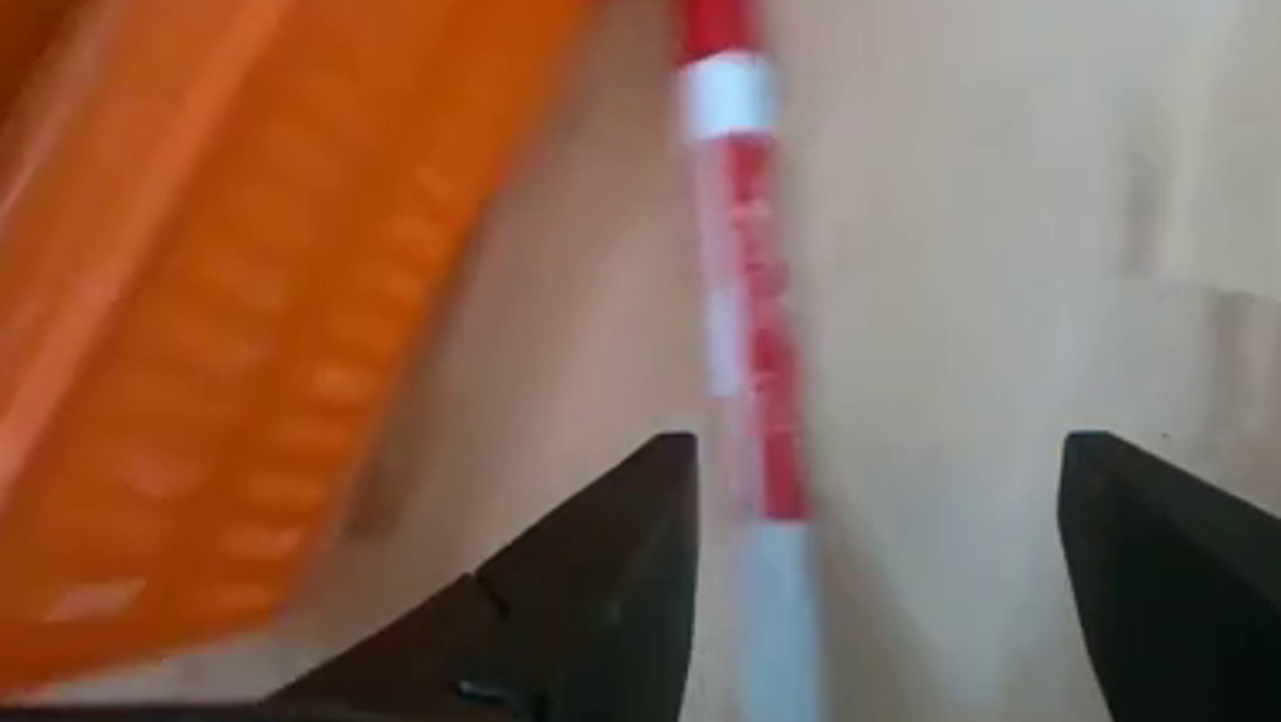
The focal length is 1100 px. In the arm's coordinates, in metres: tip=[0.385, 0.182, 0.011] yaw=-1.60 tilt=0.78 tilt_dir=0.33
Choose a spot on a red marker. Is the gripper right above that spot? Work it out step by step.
Red marker: at (730, 411)
Going straight down, the gripper lands at: (931, 519)
Error right in the image ≈ -0.021 m
Error up in the image ≈ 0.012 m
Image right, in the arm's axes = (cos(yaw), sin(yaw)) = (cos(-1.60), sin(-1.60)) = (-0.029, -1.000)
Image up, in the arm's axes = (-sin(yaw), cos(yaw)) = (1.000, -0.029)
Move = error right × image right + error up × image up = -0.021 × (-0.029, -1.000) + 0.012 × (1.000, -0.029) = (0.013, 0.021) m
Goal = tip + move = (0.385, 0.182) + (0.013, 0.021) = (0.398, 0.203) m
Distance to move = √(0.013² + 0.021²) = 0.025 m
Lined up (within 0.02 m)? 0.025 ≥ 0.02, so no
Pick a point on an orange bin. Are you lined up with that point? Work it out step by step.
Orange bin: at (144, 188)
Going straight down, the gripper lands at: (931, 519)
Error right in the image ≈ -0.057 m
Error up in the image ≈ 0.022 m
Image right, in the arm's axes = (cos(yaw), sin(yaw)) = (cos(-1.60), sin(-1.60)) = (-0.029, -1.000)
Image up, in the arm's axes = (-sin(yaw), cos(yaw)) = (1.000, -0.029)
Move = error right × image right + error up × image up = -0.057 × (-0.029, -1.000) + 0.022 × (1.000, -0.029) = (0.024, 0.056) m
Goal = tip + move = (0.385, 0.182) + (0.024, 0.056) = (0.409, 0.238) m
Distance to move = √(0.024² + 0.056²) = 0.061 m
Lined up (within 0.02 m)? 0.061 ≥ 0.02, so no
